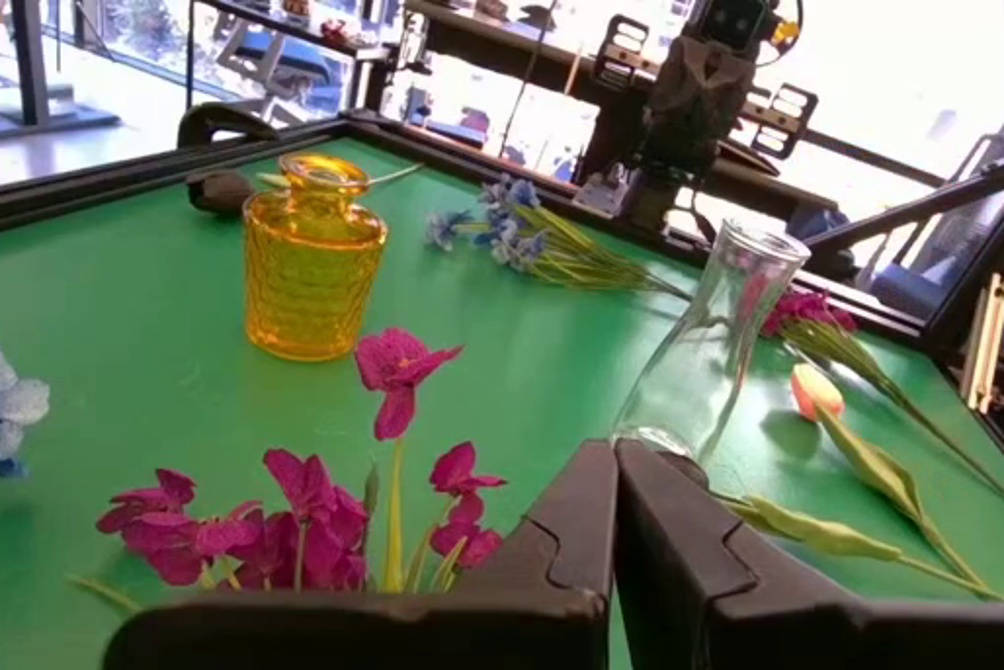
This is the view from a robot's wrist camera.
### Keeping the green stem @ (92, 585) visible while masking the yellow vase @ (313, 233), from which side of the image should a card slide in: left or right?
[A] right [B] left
A

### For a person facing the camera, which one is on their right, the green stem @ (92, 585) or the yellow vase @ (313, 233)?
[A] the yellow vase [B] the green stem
B

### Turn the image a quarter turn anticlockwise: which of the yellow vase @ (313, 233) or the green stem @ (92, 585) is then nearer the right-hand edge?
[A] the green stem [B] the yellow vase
A

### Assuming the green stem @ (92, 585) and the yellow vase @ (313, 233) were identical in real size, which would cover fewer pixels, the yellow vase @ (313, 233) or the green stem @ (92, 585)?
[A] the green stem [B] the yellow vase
B

